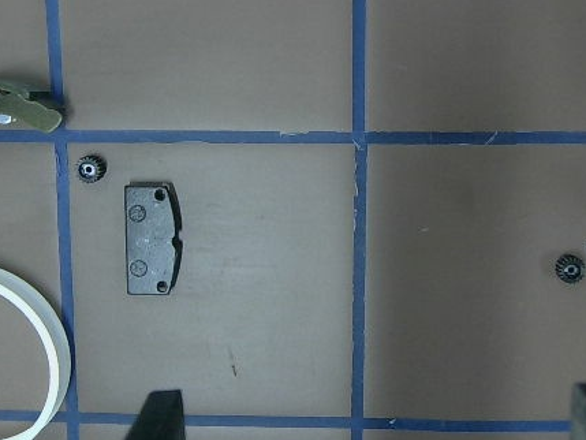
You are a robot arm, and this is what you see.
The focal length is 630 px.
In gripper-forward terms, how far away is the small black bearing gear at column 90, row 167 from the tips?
It's 34.9 cm.
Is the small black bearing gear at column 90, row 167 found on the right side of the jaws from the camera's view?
no
